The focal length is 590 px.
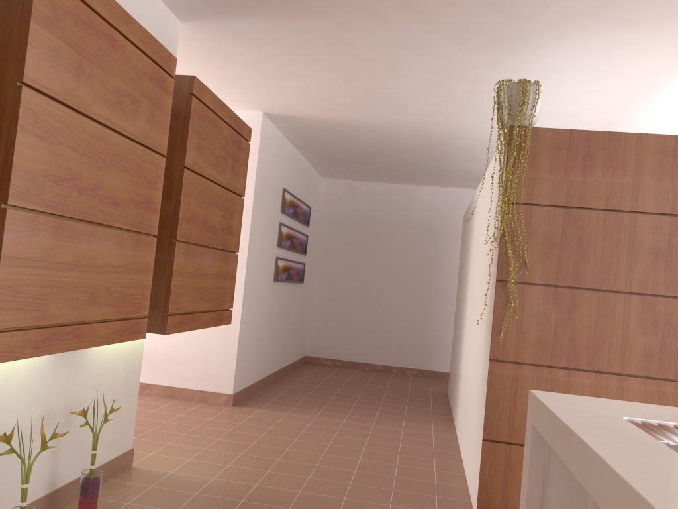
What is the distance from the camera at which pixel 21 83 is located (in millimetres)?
1627

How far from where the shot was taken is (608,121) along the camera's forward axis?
172 inches

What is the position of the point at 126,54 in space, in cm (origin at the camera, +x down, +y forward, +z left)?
(-72, 212, 77)

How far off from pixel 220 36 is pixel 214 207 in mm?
1112

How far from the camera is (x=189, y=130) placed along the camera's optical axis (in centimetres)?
271

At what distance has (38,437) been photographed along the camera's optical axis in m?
2.41

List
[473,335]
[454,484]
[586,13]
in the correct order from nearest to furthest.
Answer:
[586,13], [454,484], [473,335]

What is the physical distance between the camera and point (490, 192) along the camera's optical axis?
3681mm

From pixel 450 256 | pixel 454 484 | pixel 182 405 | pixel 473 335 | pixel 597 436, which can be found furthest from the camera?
pixel 450 256

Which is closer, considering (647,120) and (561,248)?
(561,248)

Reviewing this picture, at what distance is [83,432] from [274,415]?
216cm

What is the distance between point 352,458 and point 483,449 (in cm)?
109

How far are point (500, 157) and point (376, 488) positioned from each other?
197 cm

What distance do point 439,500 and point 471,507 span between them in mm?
170

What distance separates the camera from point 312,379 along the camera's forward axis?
6622 mm

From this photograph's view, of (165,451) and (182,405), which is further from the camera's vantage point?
(182,405)

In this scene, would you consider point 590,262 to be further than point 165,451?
No

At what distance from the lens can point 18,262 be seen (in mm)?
1654

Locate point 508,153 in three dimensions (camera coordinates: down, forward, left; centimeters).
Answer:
(-52, 301, -87)

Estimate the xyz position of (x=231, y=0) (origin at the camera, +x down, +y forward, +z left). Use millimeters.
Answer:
(-1303, 3021, 554)

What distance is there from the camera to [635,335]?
9.41 ft

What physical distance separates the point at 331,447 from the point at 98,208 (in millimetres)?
2552

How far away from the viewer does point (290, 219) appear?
20.8 ft
